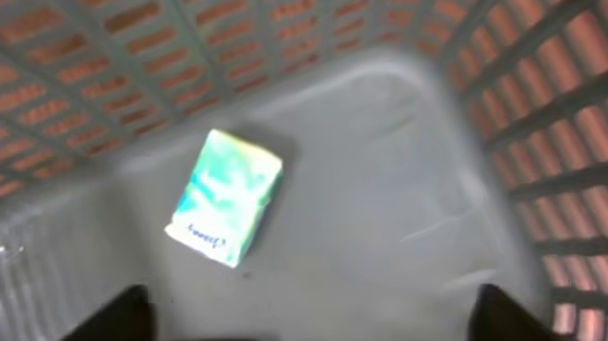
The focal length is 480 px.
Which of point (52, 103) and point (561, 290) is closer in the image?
point (52, 103)

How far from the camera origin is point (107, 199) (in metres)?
0.333

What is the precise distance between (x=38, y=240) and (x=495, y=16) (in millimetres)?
325

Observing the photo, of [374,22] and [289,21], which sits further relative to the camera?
[374,22]

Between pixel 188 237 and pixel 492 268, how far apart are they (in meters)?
0.199

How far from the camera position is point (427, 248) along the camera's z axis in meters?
0.323

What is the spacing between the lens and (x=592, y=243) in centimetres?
24.9

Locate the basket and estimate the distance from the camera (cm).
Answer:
(523, 57), 23.9 cm

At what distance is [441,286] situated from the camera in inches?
12.55

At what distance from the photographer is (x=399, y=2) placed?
0.904ft

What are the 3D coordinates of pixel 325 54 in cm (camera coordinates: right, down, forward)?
(1.4, -7.7, 31.5)

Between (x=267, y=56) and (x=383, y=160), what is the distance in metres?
0.108

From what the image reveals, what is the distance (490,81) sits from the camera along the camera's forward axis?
0.909ft

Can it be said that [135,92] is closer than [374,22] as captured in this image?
Yes

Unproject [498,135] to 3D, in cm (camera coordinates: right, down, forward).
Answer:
(11.9, -2.2, 29.4)

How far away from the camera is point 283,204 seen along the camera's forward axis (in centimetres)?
33.0

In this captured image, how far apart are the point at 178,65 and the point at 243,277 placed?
0.491 feet

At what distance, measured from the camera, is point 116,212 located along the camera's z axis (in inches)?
13.07

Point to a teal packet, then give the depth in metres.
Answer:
(224, 196), 0.306 metres
